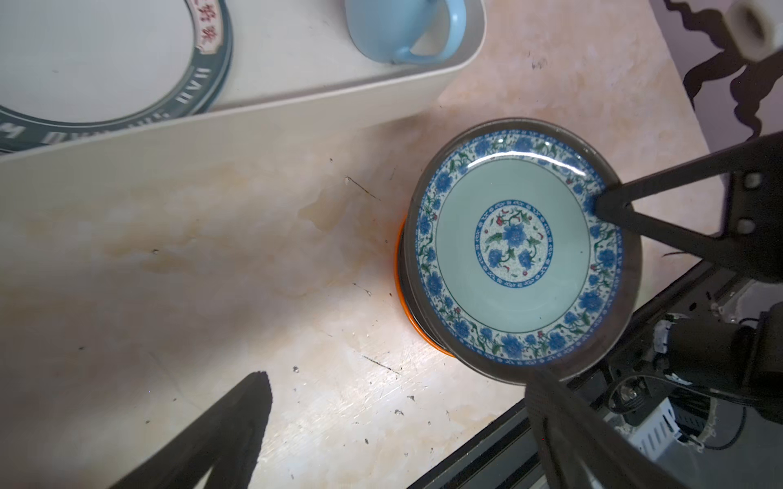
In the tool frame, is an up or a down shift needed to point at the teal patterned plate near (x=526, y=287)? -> Down
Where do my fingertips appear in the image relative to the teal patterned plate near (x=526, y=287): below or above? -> Below
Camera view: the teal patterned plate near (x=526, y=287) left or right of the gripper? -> Right
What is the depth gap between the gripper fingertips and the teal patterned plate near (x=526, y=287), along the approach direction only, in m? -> 0.084 meters
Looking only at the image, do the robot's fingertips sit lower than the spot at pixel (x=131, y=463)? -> No
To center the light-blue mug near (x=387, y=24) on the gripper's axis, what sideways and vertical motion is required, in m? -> 0.001 meters left, then 0.129 meters up
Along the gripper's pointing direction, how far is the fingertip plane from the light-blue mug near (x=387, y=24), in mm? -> 194 millimeters
